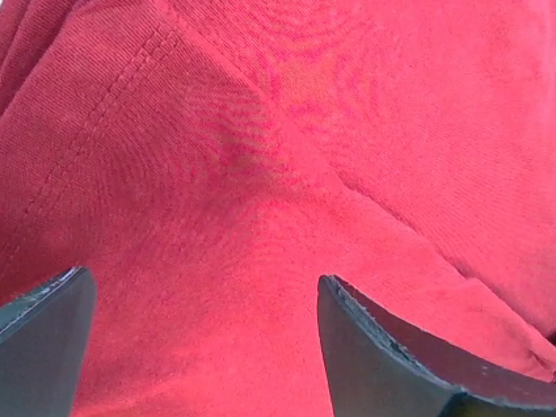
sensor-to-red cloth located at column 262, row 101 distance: 16.5 centimetres.
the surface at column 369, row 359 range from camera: 9.9 centimetres.
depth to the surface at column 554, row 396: 6.8 centimetres.
